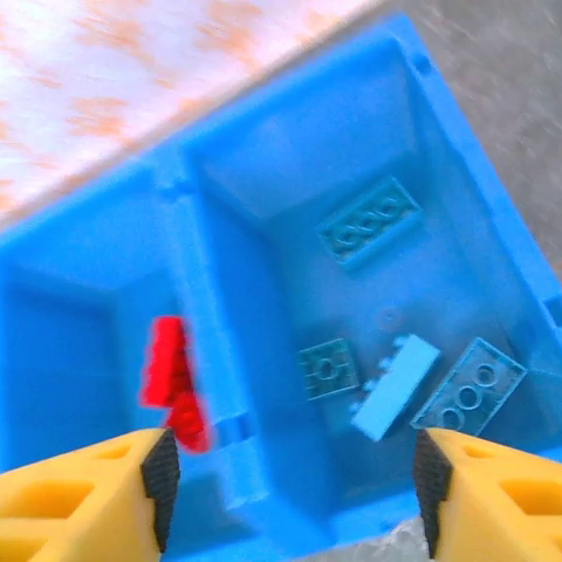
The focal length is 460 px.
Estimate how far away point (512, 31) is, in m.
0.335
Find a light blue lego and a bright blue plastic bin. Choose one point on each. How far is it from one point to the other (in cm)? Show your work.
Light blue lego: pixel (415, 360), depth ≈ 26.4 cm
Bright blue plastic bin: pixel (199, 231), depth ≈ 24.5 cm
Difference in the image plane ≈ 14.1 cm
Depth difference = 26.4 - 24.5 = 1.9 cm
Straight-line distance = √(difference in the image plane² + depth difference²) = √(14.1² + 1.9²) = 14.2 cm
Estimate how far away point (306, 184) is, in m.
0.329
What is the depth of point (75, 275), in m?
0.351
